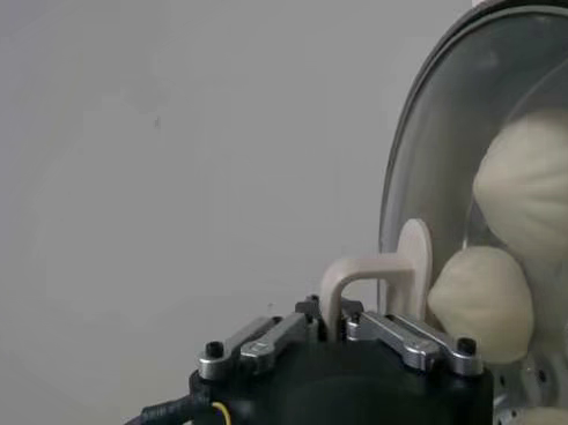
Pixel (333, 129) lies at roughly 46.5 centimetres from the camera.
The distance between the lens and pixel (398, 180) is 28.5 centimetres.
The distance between the lens and pixel (499, 386) is 25.7 centimetres.
